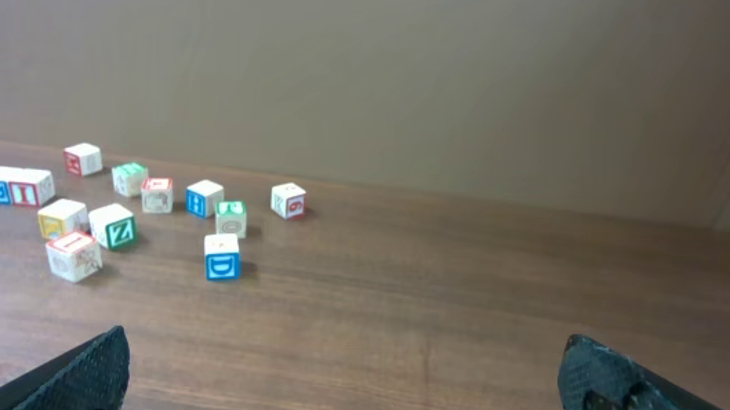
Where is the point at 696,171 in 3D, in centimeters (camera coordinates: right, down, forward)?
(44.2, -4.5, 61.2)

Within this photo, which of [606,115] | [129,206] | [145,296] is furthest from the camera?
[606,115]

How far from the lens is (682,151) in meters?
0.600

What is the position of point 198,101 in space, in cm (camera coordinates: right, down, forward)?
(-22.2, -13.8, 58.2)

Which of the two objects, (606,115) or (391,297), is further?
(606,115)

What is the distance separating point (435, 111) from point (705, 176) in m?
0.376

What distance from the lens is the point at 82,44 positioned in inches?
21.60

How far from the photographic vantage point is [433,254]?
483 mm

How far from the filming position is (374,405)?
30.5cm

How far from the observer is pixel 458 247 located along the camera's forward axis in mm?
501

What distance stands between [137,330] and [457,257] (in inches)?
12.27

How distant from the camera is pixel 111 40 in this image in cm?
54.7

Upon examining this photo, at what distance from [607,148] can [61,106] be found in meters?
0.739

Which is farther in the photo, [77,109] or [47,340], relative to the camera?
[77,109]

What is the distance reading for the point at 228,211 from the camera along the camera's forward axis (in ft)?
1.493

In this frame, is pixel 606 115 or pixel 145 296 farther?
pixel 606 115

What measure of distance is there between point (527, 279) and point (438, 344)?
0.149m

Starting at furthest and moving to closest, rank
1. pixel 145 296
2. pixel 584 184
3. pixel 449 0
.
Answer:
pixel 584 184 > pixel 449 0 > pixel 145 296

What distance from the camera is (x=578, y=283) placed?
1.536 ft

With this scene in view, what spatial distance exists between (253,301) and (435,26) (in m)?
0.381

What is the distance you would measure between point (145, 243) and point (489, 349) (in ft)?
1.094

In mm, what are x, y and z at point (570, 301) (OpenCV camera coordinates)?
(195, 92, 437)

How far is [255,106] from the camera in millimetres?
585
